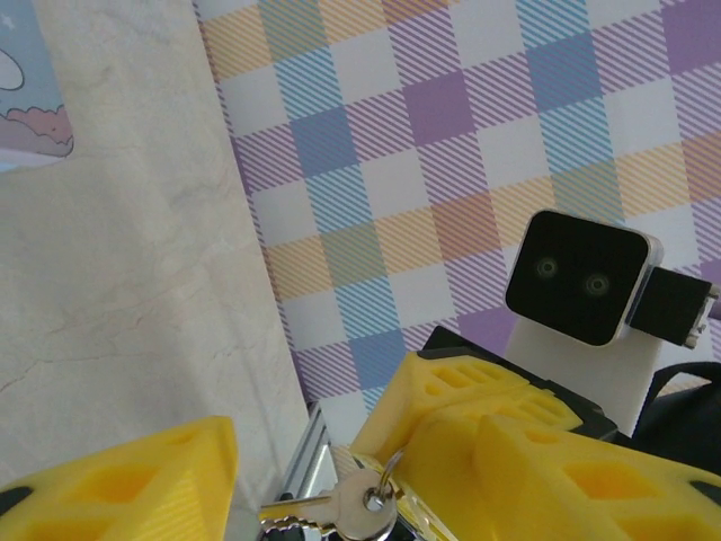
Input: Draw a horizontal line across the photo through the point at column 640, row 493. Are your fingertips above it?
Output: Yes
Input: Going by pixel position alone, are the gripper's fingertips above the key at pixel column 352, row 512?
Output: Yes
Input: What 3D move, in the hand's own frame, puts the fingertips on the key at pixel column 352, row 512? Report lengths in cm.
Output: Left by 0.1 centimeters / down by 1.6 centimeters / back by 0.5 centimeters
